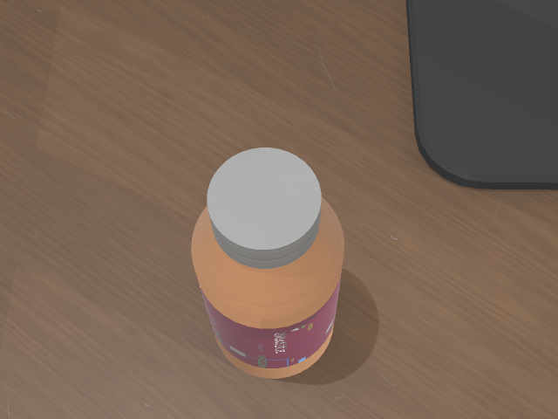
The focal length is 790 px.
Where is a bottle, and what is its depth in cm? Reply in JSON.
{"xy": [268, 263], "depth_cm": 20.8}
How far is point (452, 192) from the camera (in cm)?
32.0
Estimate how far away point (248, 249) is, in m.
0.20
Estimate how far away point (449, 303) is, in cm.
30.0
